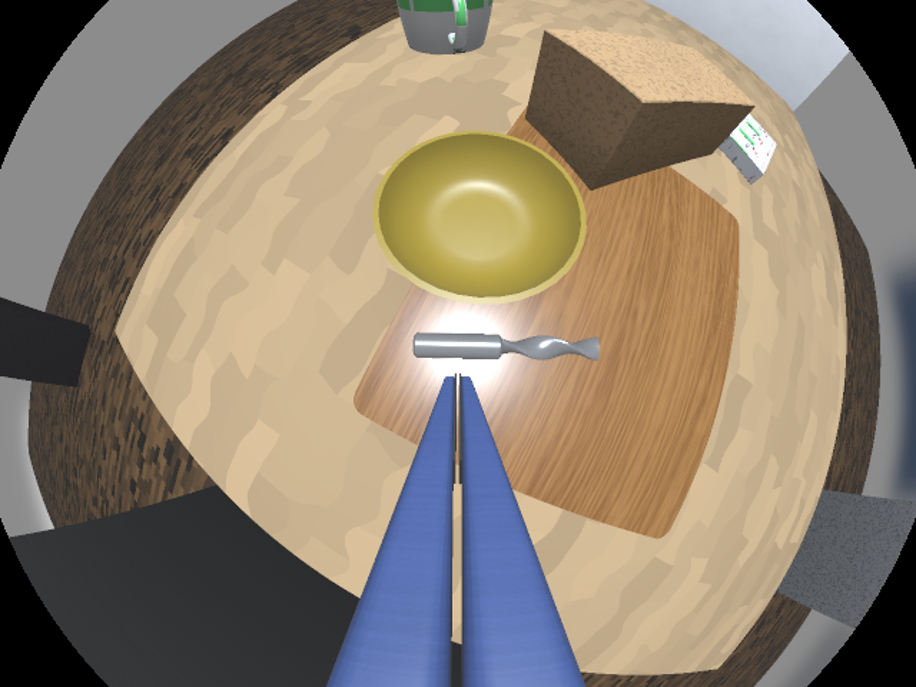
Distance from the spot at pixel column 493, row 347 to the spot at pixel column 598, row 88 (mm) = 147
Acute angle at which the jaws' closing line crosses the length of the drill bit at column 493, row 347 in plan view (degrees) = 1
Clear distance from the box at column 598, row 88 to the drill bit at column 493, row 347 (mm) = 97
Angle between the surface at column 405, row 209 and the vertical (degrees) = 45
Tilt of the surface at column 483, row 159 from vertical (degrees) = 41
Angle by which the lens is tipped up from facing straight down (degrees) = 9
